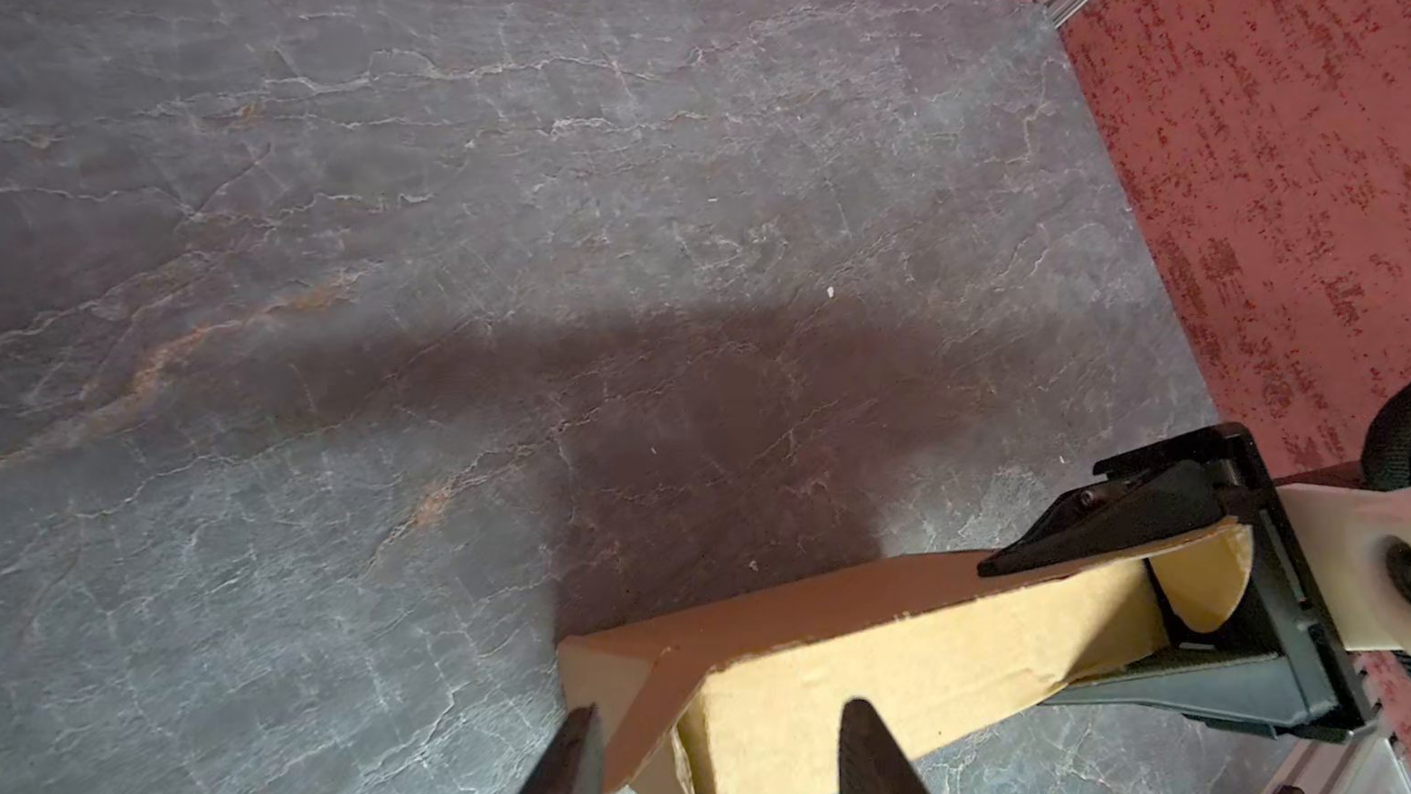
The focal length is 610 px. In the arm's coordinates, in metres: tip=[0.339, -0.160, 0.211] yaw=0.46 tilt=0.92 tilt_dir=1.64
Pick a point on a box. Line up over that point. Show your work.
Box: pixel (723, 684)
Where the gripper would land: (503, 677)
Error right in the image ≈ 0.028 m
Error up in the image ≈ 0.004 m
Image right, in the arm's axes = (cos(yaw), sin(yaw)) = (cos(0.46), sin(0.46)) = (0.896, 0.444)
Image up, in the arm's axes = (-sin(yaw), cos(yaw)) = (-0.444, 0.896)
Move = error right · image right + error up · image up = 0.028 · (0.896, 0.444) + 0.004 · (-0.444, 0.896) = (0.023, 0.016) m
New position = tip + move = (0.339, -0.160) + (0.023, 0.016) = (0.362, -0.144) m
Length of the move = √(0.023² + 0.016²) = 0.028 m
Lined up already (within 0.02 m)? 0.028 ≥ 0.02, so no
